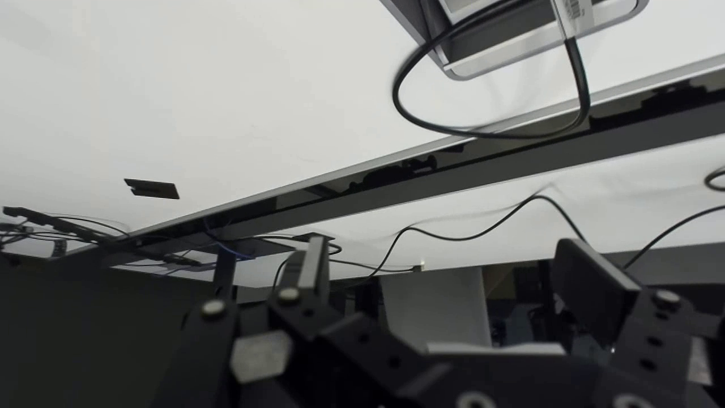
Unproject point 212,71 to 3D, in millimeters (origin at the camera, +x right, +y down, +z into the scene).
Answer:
(-146, -129, 405)

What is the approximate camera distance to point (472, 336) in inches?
61.20

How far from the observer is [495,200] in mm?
724

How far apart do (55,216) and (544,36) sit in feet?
3.116

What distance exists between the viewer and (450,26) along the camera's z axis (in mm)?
352

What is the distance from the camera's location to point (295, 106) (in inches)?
18.27

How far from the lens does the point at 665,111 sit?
20.49 inches

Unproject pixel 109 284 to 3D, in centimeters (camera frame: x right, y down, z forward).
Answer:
(-88.3, 28.1, 145.3)

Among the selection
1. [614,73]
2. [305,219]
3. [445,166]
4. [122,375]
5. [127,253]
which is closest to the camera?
[614,73]

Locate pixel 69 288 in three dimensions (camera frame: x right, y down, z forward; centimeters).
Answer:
(-95.7, 27.8, 136.4)

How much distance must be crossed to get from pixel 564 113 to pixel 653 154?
7.36 inches

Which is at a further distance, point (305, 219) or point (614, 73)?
point (305, 219)

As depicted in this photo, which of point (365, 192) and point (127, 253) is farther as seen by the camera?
point (127, 253)

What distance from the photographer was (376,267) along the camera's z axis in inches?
53.18

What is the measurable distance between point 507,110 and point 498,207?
327 millimetres

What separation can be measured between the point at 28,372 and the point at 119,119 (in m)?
1.206

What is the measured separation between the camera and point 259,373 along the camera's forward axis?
0.114m

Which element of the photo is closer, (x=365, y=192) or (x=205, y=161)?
(x=205, y=161)

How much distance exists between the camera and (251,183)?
0.681m

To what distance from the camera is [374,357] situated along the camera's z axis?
85 mm

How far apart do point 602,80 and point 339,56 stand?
259 mm

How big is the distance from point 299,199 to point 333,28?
530 mm

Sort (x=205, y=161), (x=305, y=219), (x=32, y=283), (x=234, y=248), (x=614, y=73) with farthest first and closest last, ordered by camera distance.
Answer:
(x=32, y=283) → (x=234, y=248) → (x=305, y=219) → (x=205, y=161) → (x=614, y=73)
